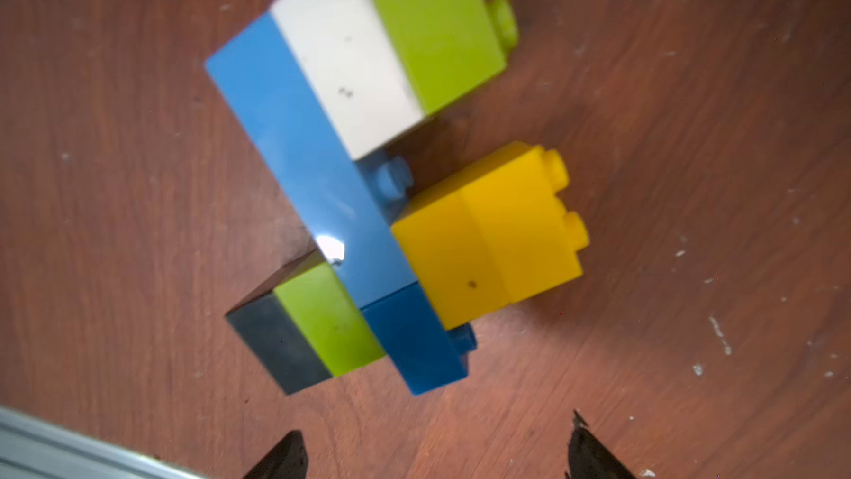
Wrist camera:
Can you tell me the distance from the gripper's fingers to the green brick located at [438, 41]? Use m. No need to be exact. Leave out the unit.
0.10
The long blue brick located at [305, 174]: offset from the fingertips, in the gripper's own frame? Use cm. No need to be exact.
left by 3 / up by 7 / forward by 1
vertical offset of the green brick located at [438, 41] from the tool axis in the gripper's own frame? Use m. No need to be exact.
up by 0.10
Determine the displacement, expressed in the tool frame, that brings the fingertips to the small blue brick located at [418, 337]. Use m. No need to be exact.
left by 0.01 / up by 0.03 / forward by 0.01
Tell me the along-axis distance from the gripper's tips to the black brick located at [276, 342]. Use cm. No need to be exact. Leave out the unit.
1
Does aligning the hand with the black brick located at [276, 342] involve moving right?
no
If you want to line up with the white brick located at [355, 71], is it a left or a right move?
left
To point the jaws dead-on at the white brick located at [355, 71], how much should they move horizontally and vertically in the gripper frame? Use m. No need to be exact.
left by 0.02 / up by 0.09
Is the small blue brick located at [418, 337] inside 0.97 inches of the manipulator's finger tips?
no
